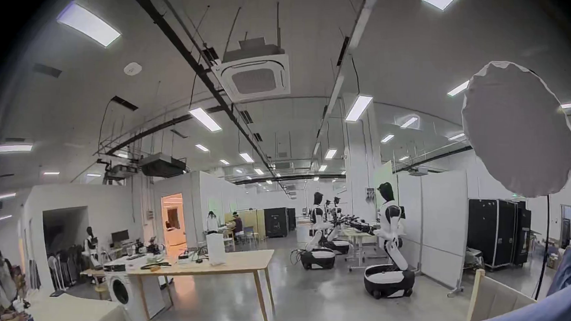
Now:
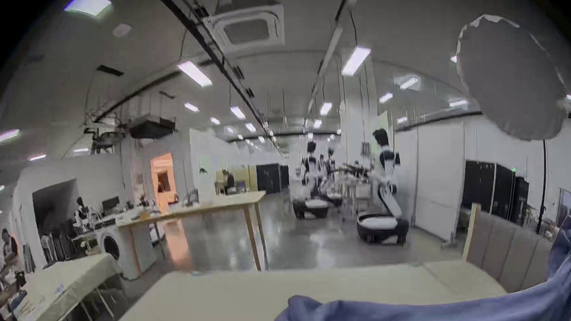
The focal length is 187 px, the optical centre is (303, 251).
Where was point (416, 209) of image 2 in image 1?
[422, 256]
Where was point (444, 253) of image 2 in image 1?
[450, 301]
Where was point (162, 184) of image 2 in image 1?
[171, 220]
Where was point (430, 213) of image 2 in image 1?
[436, 260]
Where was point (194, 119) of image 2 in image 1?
[204, 159]
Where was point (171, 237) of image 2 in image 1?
[179, 281]
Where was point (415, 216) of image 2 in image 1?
[421, 263]
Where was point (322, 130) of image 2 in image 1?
[327, 173]
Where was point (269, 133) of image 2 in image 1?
[276, 175]
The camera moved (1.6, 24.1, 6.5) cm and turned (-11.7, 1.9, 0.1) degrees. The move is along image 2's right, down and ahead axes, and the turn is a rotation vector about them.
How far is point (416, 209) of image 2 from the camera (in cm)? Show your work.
Match in image 1: (422, 256)
Lens distortion: too large to triangulate
Depth ≈ 295.0 cm
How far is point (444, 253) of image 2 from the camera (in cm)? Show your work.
Match in image 1: (450, 301)
Lens distortion: too large to triangulate
Depth ≈ 209.0 cm
